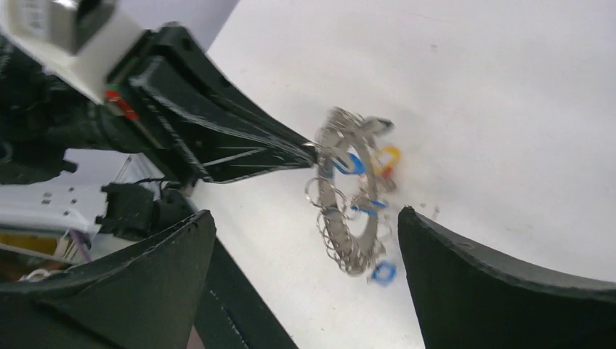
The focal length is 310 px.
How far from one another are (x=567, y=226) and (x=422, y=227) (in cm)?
25.5

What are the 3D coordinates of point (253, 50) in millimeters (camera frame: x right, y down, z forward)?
(-106, -246, 608)

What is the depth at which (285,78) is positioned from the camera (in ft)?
1.77

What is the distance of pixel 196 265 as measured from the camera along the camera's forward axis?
4.83 inches

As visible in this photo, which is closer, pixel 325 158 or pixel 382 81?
pixel 325 158

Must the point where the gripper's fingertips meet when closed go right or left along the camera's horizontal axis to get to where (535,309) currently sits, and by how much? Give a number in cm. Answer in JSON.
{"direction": "right", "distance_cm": 4.4}

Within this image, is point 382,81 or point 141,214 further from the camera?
point 141,214

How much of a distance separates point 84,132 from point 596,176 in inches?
16.60

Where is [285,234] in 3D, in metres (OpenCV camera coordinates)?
(-0.033, 0.082, 0.449)

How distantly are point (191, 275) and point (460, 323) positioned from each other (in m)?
0.09

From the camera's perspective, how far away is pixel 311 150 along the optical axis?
22.8cm

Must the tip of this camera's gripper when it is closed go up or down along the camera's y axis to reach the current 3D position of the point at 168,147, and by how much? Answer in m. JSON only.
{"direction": "up", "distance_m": 0.036}

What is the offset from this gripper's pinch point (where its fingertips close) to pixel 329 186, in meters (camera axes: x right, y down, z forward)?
(0.017, -0.011, 0.088)

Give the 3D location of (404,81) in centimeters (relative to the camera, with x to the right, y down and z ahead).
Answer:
(12.6, -12.5, 41.1)

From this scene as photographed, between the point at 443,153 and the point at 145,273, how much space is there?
34.3cm

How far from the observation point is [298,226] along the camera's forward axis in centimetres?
44.0

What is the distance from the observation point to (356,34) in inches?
18.80

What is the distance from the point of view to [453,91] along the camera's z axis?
0.37 metres

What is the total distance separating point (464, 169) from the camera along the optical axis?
0.34 m

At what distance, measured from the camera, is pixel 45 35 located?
146mm

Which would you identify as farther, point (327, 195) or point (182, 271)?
point (327, 195)

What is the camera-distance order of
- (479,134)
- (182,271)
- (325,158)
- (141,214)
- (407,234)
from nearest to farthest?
(182,271)
(407,234)
(325,158)
(479,134)
(141,214)

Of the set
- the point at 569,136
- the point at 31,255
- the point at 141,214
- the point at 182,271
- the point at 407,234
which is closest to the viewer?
the point at 182,271

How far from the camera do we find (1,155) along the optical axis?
0.734ft

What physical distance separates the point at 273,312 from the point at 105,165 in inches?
23.73

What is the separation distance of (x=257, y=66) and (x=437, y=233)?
21.67 inches

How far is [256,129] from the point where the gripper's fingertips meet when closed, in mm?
84
